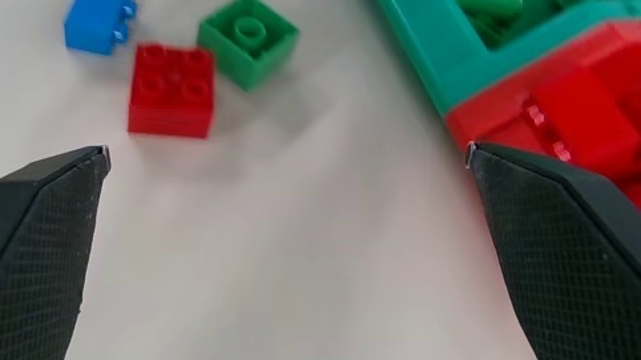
To shove the red studded block at x=172, y=98 toward the middle of the image, which side of it do you press on, right or left? Answer: left
Scanning the photo from its left edge to its right, does the centre come before or after the red studded block at x=172, y=98? Answer: after
Which half of the picture (right or left) would you mask so that the tiny blue block at x=104, y=9 disappears? Answer: left
